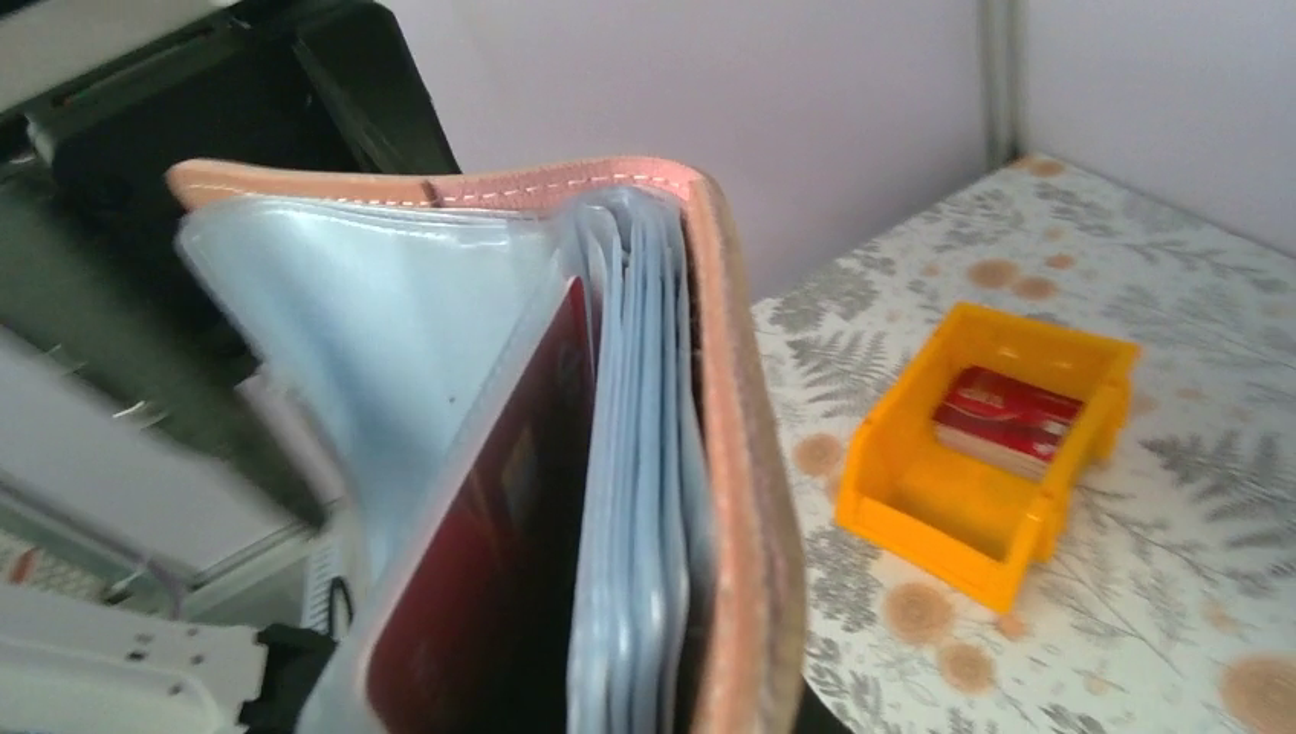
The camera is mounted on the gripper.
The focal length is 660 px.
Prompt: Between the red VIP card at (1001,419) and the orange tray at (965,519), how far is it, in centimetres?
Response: 7.3

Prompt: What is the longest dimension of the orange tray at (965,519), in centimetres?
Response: 18.2

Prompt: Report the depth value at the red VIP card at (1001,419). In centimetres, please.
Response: 45.0

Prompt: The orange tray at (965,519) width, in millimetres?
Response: 119

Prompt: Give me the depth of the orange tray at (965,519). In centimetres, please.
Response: 44.7

